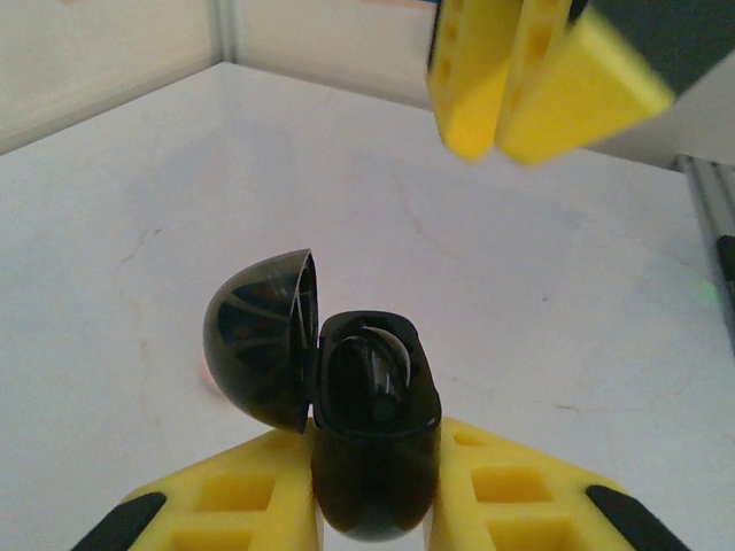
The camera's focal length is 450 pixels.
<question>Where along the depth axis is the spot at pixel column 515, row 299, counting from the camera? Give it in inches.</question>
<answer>Somewhere near 14.6in.</answer>
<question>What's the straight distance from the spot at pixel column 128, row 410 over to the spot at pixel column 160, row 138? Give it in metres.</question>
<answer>Looks like 0.367m.</answer>
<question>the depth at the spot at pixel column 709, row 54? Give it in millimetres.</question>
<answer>About 108mm from the camera.</answer>
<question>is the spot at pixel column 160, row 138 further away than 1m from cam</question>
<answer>Nope.</answer>
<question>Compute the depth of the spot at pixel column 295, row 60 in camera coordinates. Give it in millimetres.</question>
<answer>Somewhere near 748mm.</answer>
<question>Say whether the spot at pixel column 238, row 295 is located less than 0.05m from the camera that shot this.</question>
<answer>Nope.</answer>
